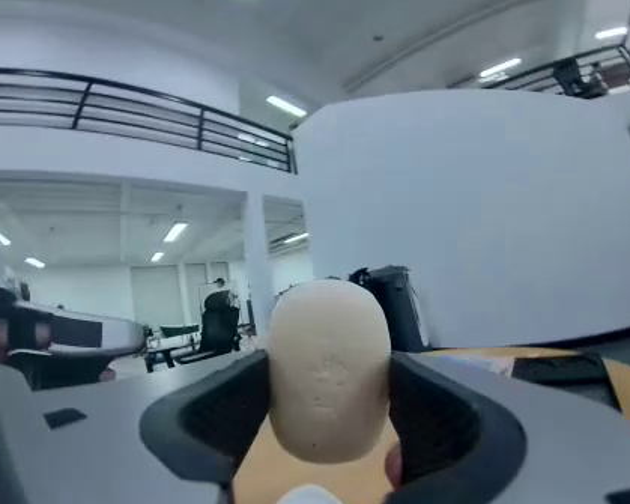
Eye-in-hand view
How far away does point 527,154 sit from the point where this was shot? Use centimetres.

about 139.2 cm

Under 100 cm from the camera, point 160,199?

no

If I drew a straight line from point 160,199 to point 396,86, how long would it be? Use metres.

about 6.176 m

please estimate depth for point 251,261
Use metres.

about 2.724 m

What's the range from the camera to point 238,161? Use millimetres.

about 2739 mm

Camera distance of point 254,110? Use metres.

about 4.785 m

